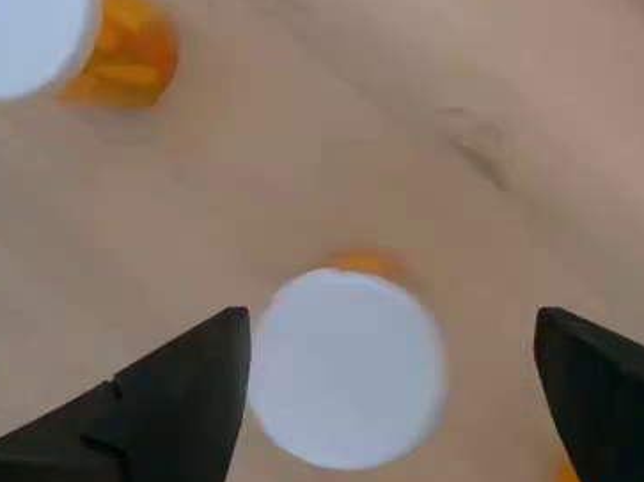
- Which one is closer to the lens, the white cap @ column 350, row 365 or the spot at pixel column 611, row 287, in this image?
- The white cap @ column 350, row 365 is nearer the lens.
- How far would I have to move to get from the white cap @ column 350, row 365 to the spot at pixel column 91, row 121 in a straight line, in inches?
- Close to 5 in.
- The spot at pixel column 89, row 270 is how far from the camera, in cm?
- 20 cm from the camera.
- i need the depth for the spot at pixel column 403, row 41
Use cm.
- 22 cm from the camera.
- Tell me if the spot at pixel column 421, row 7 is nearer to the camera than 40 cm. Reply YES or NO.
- YES
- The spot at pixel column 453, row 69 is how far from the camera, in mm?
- Looks like 222 mm.
